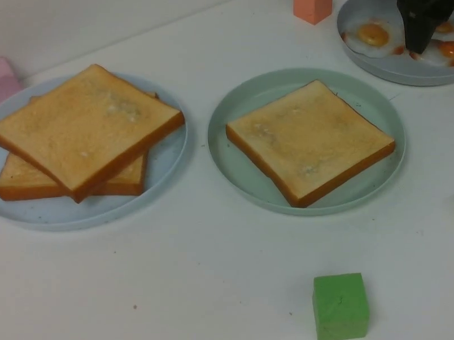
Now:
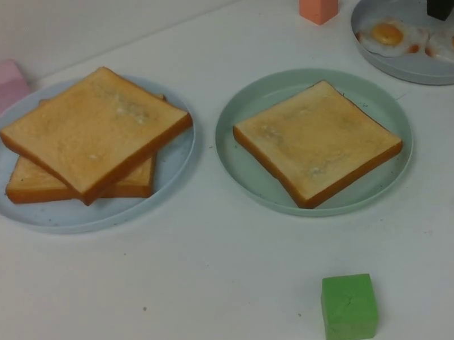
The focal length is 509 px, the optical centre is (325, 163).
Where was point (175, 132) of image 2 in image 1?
[167, 130]
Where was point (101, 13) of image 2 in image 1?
[93, 10]
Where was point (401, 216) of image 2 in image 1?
[393, 216]
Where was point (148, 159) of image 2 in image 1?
[140, 157]
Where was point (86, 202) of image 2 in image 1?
[77, 200]
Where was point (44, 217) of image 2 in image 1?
[34, 214]
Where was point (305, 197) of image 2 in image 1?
[298, 195]
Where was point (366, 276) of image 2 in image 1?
[358, 275]
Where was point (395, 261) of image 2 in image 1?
[387, 261]
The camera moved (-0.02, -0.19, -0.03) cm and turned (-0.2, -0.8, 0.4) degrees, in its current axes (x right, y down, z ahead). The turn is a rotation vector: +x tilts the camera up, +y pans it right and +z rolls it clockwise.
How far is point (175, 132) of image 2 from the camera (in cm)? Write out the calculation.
In image 1: (167, 130)
Lens distortion: small
With the camera's turn undone = (167, 130) rotated by (0.2, 0.8, -0.4) degrees = (174, 129)
Shift in y = 129 − 132 = -3 px, too small to triangulate
Depth ≈ 45.4 cm
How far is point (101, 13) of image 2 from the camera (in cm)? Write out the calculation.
In image 1: (93, 10)
Lens distortion: small
With the camera's turn undone = (93, 10) rotated by (0.2, 0.8, -0.4) degrees = (100, 11)
Shift in y = 11 − 13 = -2 px, too small to triangulate
Depth ≈ 53.7 cm
